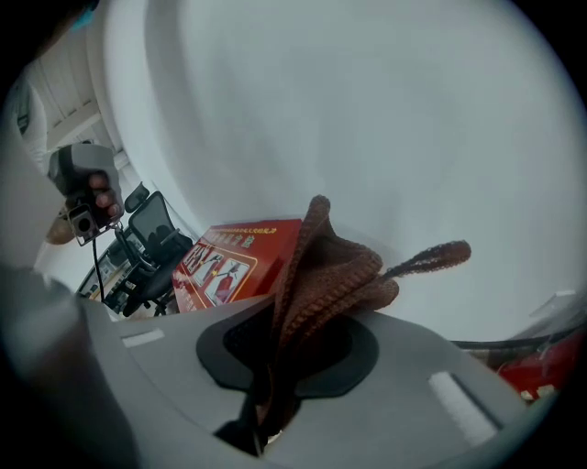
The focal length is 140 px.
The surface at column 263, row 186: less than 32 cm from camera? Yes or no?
yes
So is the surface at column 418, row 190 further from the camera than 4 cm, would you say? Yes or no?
yes
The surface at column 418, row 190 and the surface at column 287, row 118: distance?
14.5 cm
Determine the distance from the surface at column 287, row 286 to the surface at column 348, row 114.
14.1 cm
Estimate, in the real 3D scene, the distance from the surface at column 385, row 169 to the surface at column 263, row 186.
16.0 cm
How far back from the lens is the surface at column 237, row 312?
7.2 cm
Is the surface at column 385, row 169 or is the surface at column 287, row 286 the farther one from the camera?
the surface at column 385, row 169
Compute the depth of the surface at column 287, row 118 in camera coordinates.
11.7 cm
